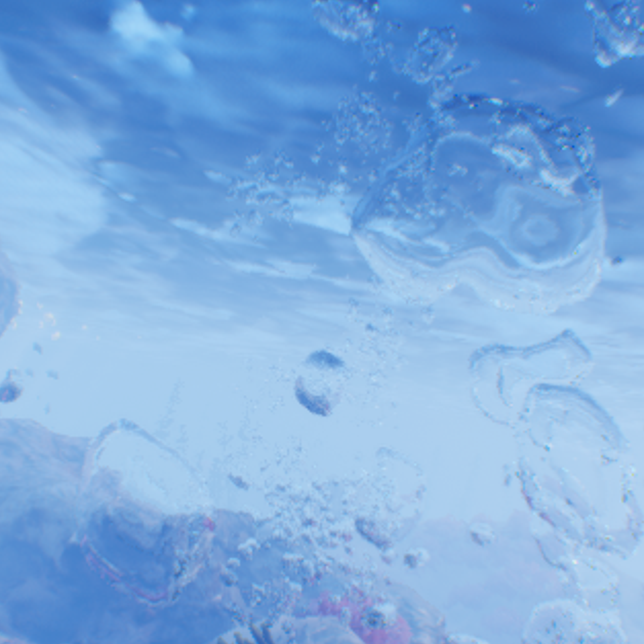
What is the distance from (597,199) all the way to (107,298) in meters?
29.3

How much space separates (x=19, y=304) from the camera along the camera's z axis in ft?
89.0

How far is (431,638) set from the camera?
14.9 m

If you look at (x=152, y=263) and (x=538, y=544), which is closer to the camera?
(x=152, y=263)

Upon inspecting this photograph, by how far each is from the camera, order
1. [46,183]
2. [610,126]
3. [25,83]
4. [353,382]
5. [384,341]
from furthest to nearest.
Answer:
1. [353,382]
2. [384,341]
3. [46,183]
4. [25,83]
5. [610,126]

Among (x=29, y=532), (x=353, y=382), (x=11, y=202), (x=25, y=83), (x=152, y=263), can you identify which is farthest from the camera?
(x=353, y=382)

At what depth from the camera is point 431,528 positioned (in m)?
32.6

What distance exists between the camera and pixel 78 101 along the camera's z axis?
46.9ft

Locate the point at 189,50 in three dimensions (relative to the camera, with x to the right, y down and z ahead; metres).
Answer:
(-2.32, -4.60, 11.84)

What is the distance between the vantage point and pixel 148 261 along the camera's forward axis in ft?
90.3

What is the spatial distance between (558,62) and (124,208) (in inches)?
558

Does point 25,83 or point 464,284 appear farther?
point 464,284

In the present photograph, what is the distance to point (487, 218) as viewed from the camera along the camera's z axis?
1750 cm

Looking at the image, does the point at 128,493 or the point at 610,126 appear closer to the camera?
the point at 610,126

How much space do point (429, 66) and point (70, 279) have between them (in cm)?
2729

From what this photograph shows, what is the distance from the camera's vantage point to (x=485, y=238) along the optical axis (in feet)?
62.4

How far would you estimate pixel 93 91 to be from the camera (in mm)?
13755

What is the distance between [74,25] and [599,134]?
943cm

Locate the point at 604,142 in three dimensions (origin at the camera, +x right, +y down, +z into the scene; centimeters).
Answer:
(518, -323, 1300)

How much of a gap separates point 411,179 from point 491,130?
294 centimetres

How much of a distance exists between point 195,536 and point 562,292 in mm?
14770

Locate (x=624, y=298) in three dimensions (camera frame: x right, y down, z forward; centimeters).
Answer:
(1001, -63, 2275)

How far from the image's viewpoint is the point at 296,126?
14.0 metres
